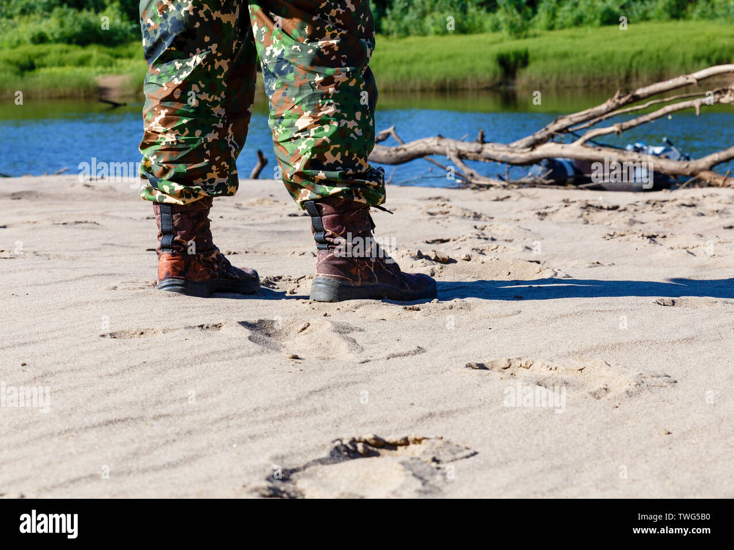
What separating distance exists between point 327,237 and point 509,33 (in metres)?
27.6

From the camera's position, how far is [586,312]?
2.34m

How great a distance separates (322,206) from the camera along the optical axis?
2.33 metres

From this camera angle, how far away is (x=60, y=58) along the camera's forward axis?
27.1 metres

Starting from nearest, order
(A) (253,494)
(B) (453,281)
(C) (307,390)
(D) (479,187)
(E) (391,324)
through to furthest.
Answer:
(A) (253,494)
(C) (307,390)
(E) (391,324)
(B) (453,281)
(D) (479,187)

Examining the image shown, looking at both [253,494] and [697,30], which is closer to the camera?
[253,494]

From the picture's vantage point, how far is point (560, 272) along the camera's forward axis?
3.09 metres

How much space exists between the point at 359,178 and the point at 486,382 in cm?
83

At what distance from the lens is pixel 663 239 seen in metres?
3.99

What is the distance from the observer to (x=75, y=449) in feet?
4.55

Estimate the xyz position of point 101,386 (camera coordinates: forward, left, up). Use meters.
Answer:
(1.66, 0.61, -0.26)

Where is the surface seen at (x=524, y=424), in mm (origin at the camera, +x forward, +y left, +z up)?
(1549, -334, -319)

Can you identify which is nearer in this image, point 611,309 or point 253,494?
point 253,494

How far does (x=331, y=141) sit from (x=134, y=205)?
3311 mm

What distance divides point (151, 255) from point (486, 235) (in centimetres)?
184

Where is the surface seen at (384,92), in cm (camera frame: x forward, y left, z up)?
(2235, -53, 560)

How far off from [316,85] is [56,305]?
3.49ft

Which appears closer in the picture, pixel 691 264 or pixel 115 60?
pixel 691 264

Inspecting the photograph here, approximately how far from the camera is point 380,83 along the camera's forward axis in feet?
72.9

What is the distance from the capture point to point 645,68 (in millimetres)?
21163

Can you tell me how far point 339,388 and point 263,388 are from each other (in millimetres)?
176

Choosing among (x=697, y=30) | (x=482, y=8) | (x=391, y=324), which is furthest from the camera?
(x=482, y=8)

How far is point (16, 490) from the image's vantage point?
1.24 m
